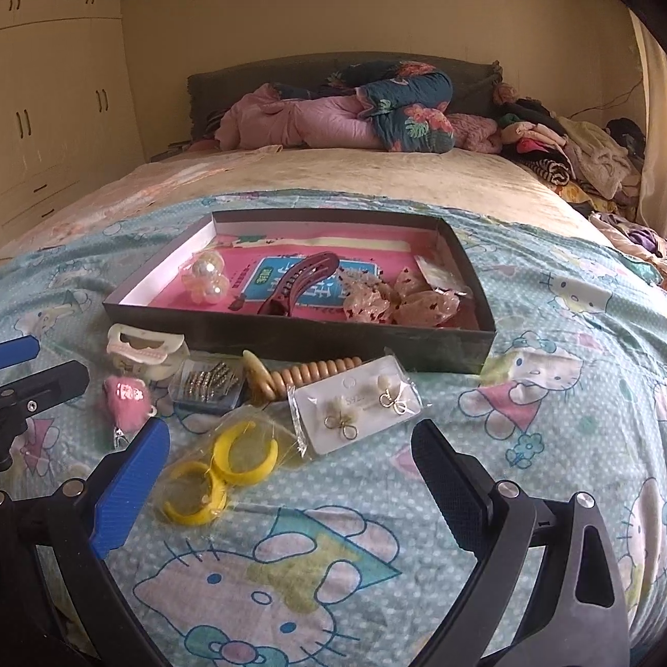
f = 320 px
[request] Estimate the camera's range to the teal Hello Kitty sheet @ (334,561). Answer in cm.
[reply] 12.0 cm.
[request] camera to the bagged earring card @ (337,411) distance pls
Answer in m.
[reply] 0.163 m.
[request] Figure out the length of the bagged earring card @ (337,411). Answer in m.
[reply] 0.068 m.
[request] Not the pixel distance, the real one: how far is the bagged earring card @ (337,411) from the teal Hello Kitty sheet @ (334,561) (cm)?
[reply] 7.9 cm.
